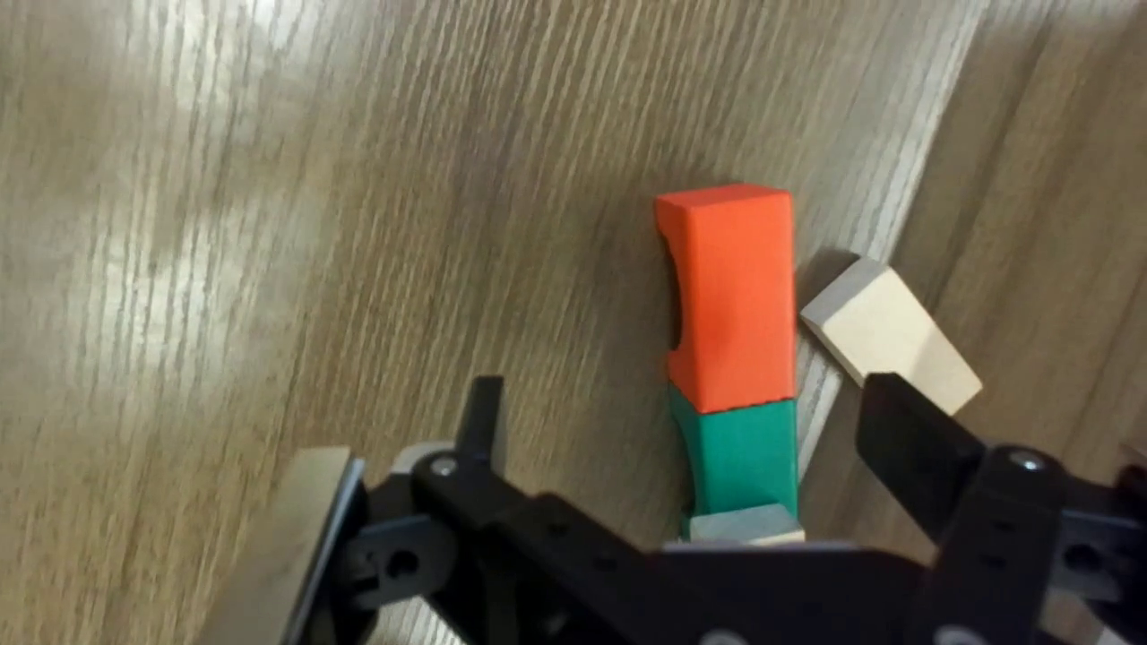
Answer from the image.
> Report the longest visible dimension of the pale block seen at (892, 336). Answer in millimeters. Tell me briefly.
64 millimeters end to end.
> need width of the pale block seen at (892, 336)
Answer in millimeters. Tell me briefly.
Just about 31 millimeters.
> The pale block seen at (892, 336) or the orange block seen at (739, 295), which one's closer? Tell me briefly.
The orange block is the nearer one.
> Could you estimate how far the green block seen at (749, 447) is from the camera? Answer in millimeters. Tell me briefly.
The depth is 195 millimeters.
